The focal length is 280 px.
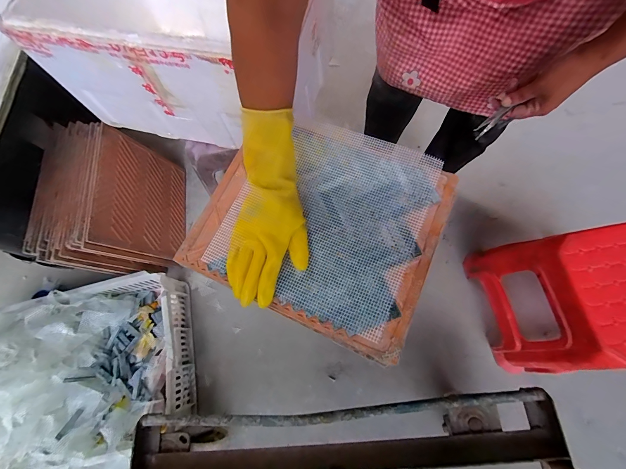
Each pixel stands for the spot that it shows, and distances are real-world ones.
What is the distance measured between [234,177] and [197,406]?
0.63m

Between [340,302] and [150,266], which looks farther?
[150,266]

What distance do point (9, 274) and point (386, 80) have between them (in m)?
1.25

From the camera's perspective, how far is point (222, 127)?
589 millimetres

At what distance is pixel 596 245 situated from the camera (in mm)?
502

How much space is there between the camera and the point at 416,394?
68.6cm

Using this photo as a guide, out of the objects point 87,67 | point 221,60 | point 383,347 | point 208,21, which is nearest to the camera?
point 383,347

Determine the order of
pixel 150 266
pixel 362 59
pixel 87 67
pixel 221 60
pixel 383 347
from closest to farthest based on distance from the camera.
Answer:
pixel 383 347, pixel 221 60, pixel 87 67, pixel 150 266, pixel 362 59

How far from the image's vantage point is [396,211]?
0.42m

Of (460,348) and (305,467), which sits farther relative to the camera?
(460,348)

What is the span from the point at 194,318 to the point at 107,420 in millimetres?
280

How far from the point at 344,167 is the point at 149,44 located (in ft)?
1.18

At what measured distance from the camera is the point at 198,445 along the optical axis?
597 millimetres

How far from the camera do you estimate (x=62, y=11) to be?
1.766 ft

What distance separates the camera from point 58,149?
699mm

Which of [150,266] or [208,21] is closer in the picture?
[208,21]

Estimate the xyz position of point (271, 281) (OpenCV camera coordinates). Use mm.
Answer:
(-58, 66, 383)

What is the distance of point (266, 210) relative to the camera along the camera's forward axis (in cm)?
38.4

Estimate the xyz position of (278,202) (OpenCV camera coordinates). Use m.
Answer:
(-0.047, -0.044, 0.383)

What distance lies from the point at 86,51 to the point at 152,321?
2.032 feet

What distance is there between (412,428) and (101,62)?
0.96 meters

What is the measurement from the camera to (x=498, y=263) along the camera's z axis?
0.65 metres

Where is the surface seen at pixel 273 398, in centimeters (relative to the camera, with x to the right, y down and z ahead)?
(-10.2, 42.6, 71.8)
